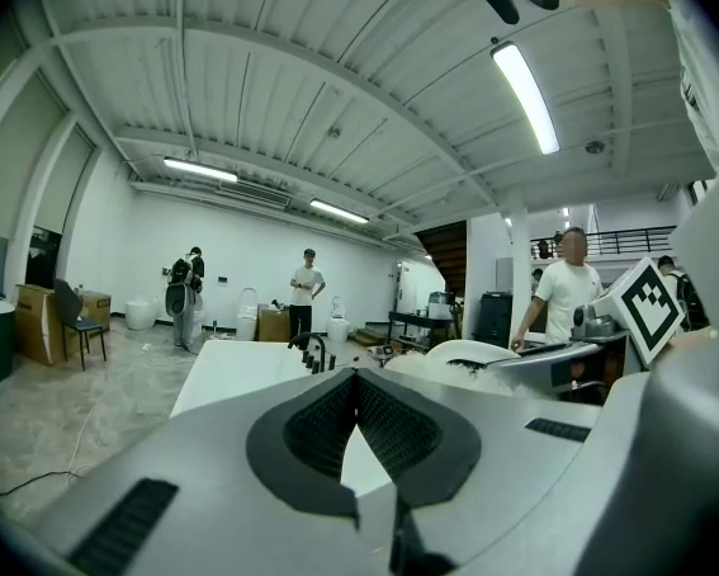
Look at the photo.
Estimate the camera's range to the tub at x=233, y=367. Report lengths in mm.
About 1288 millimeters.
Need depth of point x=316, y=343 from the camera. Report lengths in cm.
About 368.7 centimeters.
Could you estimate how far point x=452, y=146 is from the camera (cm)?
About 175.1 centimeters.
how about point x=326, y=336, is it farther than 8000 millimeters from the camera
No.
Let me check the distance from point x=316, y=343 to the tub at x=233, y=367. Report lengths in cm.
About 244.8 centimeters.
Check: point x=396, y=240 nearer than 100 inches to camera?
No.
